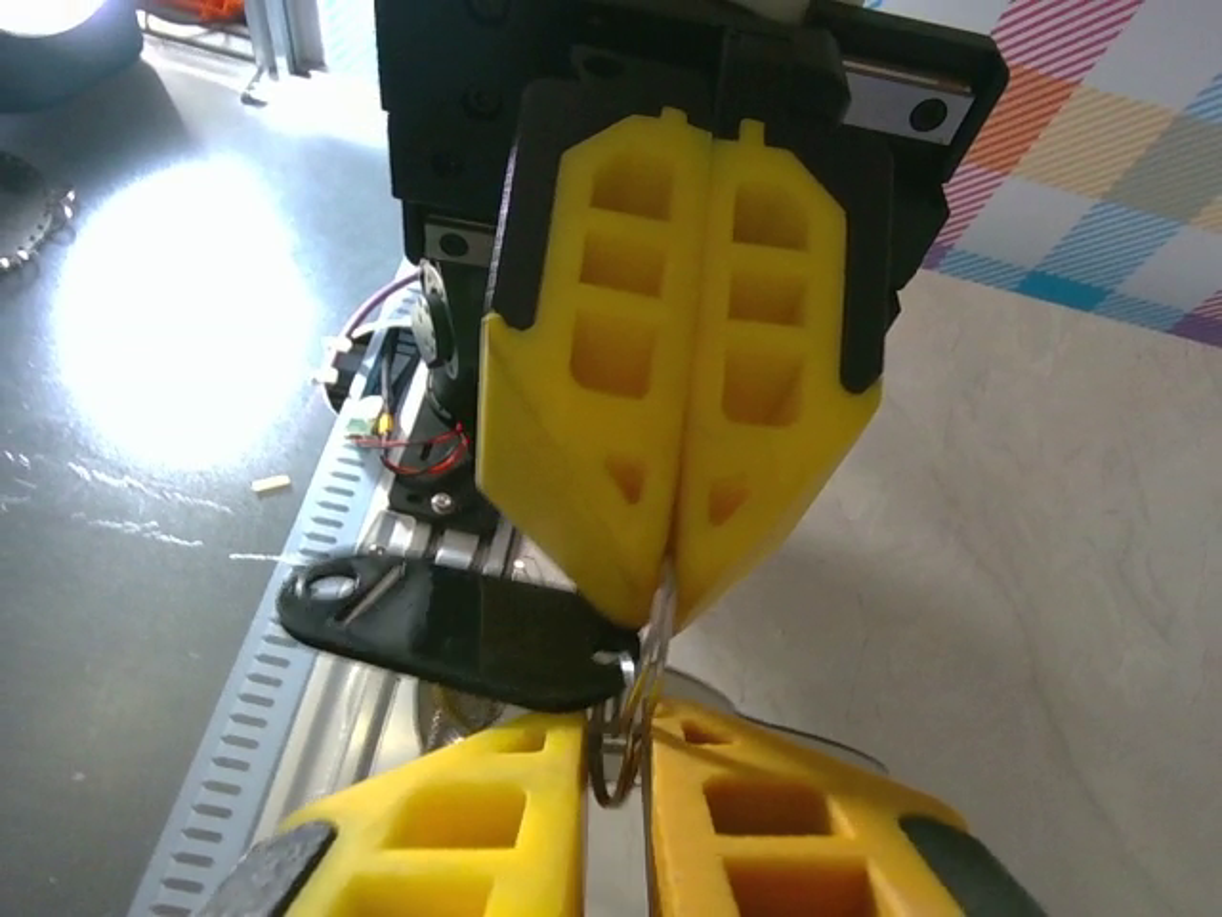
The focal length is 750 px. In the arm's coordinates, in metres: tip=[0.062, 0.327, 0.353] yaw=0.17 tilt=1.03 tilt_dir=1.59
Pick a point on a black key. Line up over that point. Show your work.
Black key: pixel (524, 644)
Going straight down, the gripper lands at: (614, 744)
Error right in the picture ≈ -0.012 m
Error up in the picture ≈ 0.011 m
Picture right, in the arm's axes = (cos(yaw), sin(yaw)) = (cos(0.17), sin(0.17)) = (0.986, 0.169)
Picture up, in the arm's axes = (-sin(yaw), cos(yaw)) = (-0.169, 0.986)
Move = error right × picture right + error up × picture up = -0.012 × (0.986, 0.169) + 0.011 × (-0.169, 0.986) = (-0.014, 0.009) m
New position = tip + move = (0.062, 0.327) + (-0.014, 0.009) = (0.048, 0.336) m
Length of the move = √((-0.014)² + 0.009²) = 0.017 m
Lined up already (within 0.02 m)? 0.017 < 0.02, so yes
